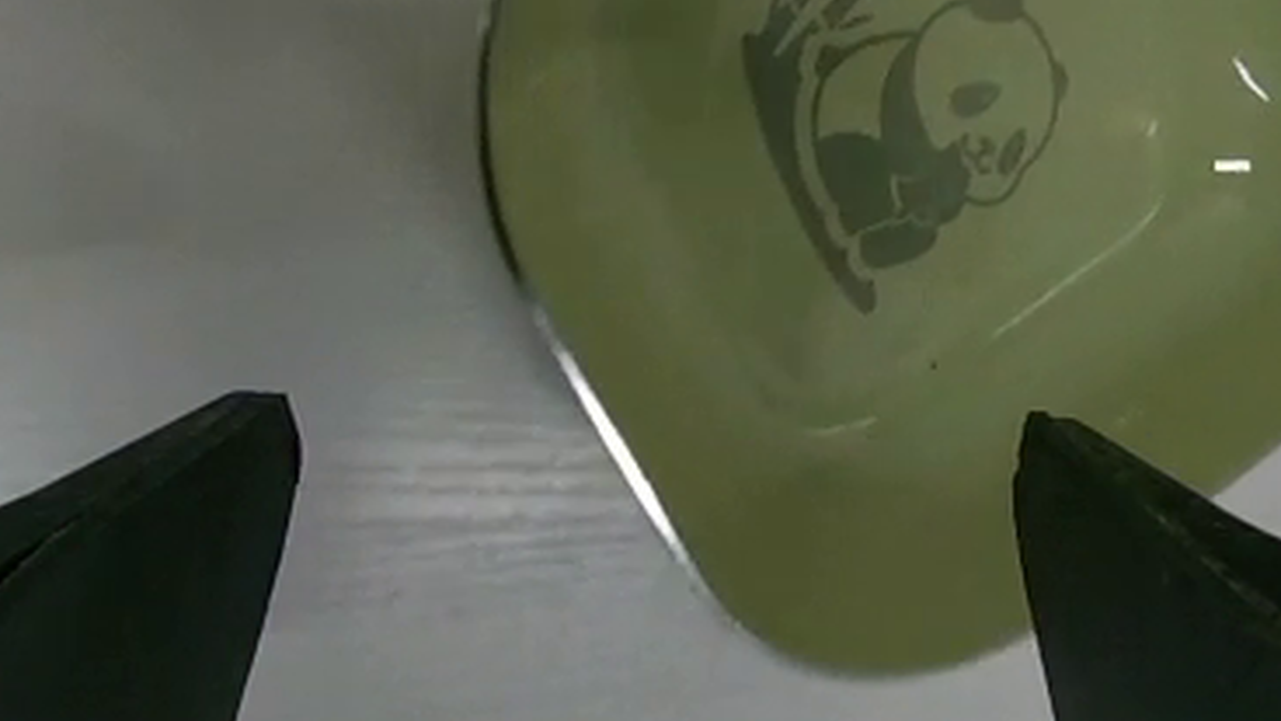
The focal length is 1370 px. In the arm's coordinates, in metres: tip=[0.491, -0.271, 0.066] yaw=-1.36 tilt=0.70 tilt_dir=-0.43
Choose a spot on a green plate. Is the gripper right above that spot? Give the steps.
Green plate: pixel (983, 47)
Going straight down, the gripper lands at: (502, 301)
Gap right in the picture ≈ 0.076 m
Gap up in the picture ≈ 0.032 m
Picture right, in the arm's axes = (cos(yaw), sin(yaw)) = (cos(-1.36), sin(-1.36)) = (0.209, -0.978)
Picture up, in the arm's axes = (-sin(yaw), cos(yaw)) = (0.978, 0.209)
Move = gap right * picture right + gap up * picture up = 0.076 * (0.209, -0.978) + 0.032 * (0.978, 0.209) = (0.047, -0.068) m
Goal = tip + move = (0.491, -0.271) + (0.047, -0.068) = (0.538, -0.339) m
Distance to move = sqrt(0.047^2 + (-0.068)^2) = 0.083 m
Lined up (within 0.02 m)? 0.083 >= 0.02, so no
